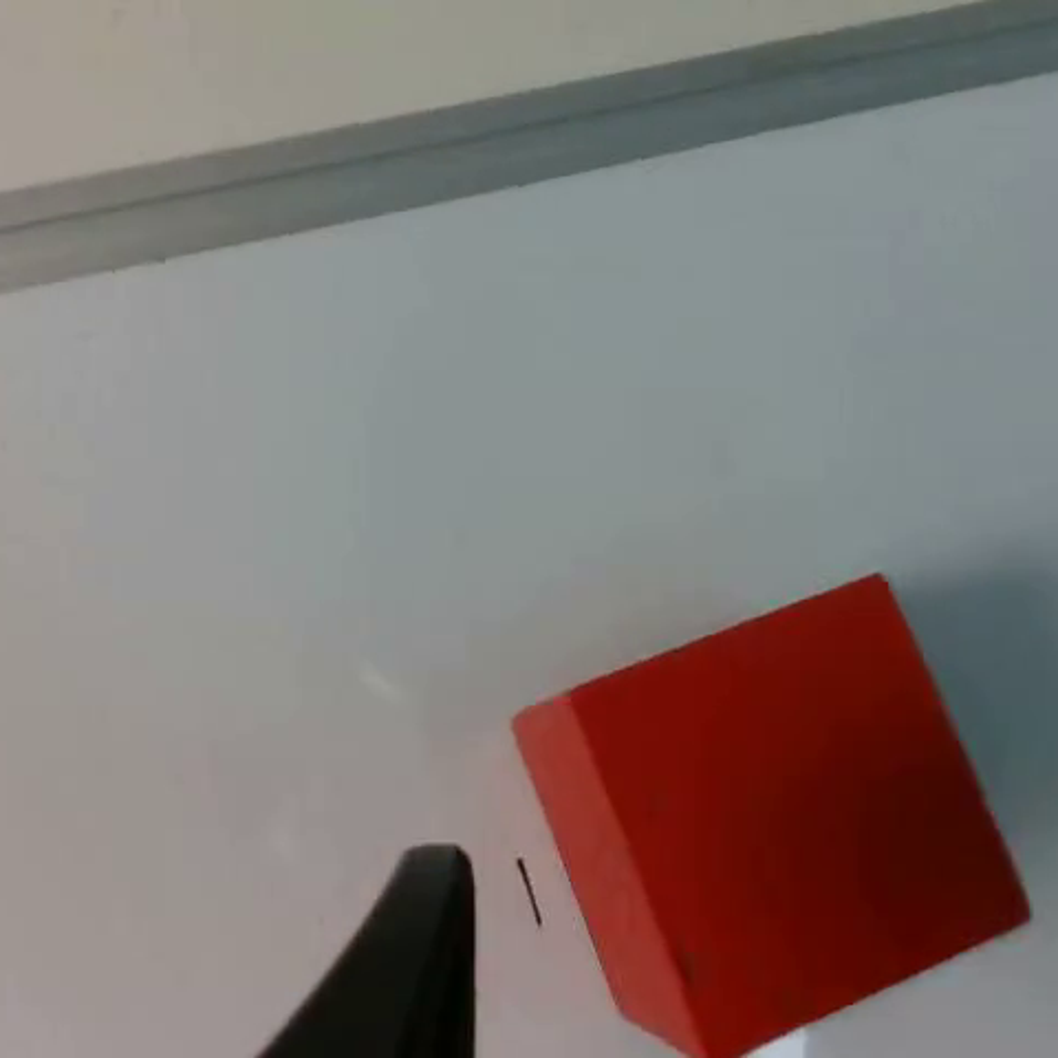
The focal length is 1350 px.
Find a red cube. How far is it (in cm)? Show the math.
Location: (783, 847)
Edges: (690, 644), (845, 1004)
Apparent size = sqrt((845 - 690)^2 + (1004 - 644)^2) = 392 px
Physical size ≈ 5.0 cm
Distance from the camera = focal length * physical size / apparent size = 1350 * 5.0 / 392 = 17.2 cm
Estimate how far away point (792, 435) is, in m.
0.250
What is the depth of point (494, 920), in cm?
22.1
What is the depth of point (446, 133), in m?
0.252
